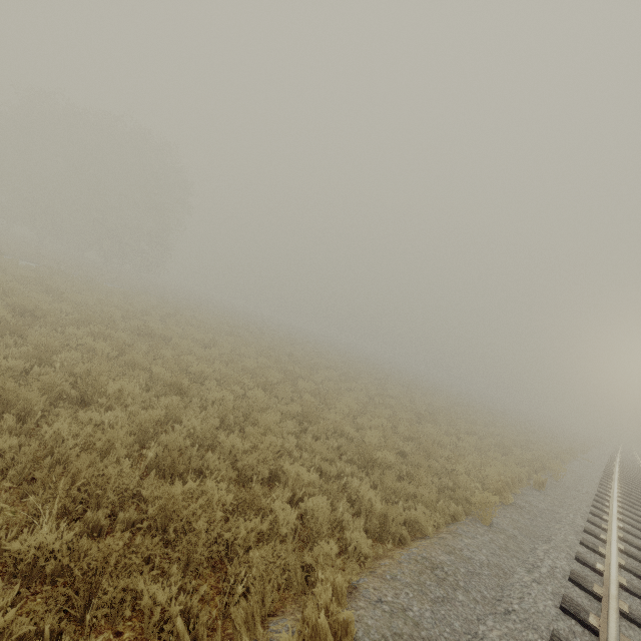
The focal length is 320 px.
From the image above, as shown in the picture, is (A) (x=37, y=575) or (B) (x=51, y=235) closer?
(A) (x=37, y=575)

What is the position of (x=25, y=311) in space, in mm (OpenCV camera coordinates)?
(-9074, -262, 9859)

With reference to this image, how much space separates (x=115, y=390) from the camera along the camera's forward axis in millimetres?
6180

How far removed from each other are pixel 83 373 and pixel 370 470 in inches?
259

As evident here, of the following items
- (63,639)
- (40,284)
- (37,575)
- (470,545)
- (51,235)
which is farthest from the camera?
(51,235)

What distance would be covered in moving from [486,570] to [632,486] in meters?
17.5

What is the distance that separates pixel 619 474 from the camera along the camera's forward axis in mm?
18281

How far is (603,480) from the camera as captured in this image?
1427 centimetres

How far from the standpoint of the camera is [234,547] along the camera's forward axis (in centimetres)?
381

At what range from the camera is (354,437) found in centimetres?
923

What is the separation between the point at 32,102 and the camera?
33.8 meters

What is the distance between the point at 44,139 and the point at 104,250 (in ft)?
44.4

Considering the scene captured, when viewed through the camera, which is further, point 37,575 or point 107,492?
point 107,492

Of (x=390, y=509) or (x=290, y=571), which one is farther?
(x=390, y=509)

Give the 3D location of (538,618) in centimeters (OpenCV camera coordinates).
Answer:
(259, 354, 381)

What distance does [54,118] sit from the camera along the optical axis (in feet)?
112

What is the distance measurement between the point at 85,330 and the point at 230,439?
22.9ft

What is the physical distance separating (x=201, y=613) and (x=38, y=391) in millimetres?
4679

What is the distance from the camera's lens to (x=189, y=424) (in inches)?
245

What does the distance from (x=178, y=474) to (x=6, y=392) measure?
3.04 m

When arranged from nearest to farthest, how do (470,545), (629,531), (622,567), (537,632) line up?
(537,632) → (470,545) → (622,567) → (629,531)

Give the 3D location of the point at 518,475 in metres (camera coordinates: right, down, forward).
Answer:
(6.49, 5.07, 10.51)

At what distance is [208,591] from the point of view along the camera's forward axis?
136 inches
